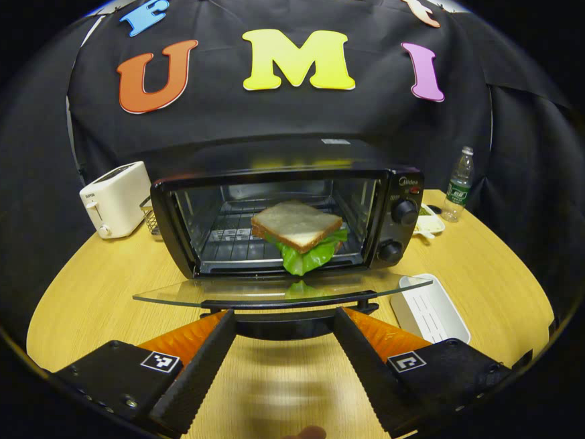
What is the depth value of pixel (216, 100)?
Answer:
472mm
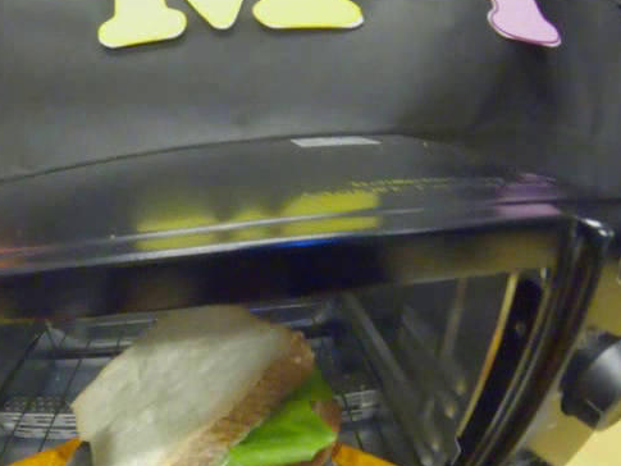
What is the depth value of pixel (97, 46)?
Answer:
430mm
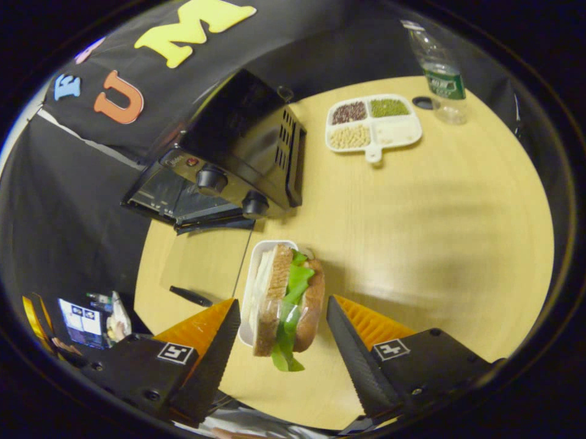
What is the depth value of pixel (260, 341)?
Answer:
107mm
